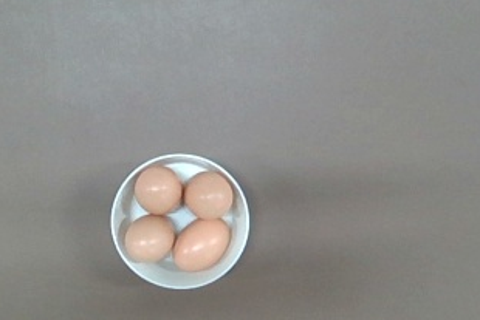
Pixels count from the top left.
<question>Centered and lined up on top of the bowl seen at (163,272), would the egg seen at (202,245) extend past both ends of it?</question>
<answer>no</answer>
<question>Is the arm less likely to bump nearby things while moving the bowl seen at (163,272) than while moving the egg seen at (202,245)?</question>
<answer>no</answer>
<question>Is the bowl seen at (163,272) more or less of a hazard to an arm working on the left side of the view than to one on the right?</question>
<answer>more</answer>
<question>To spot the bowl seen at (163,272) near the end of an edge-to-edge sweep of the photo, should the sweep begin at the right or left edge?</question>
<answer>right</answer>
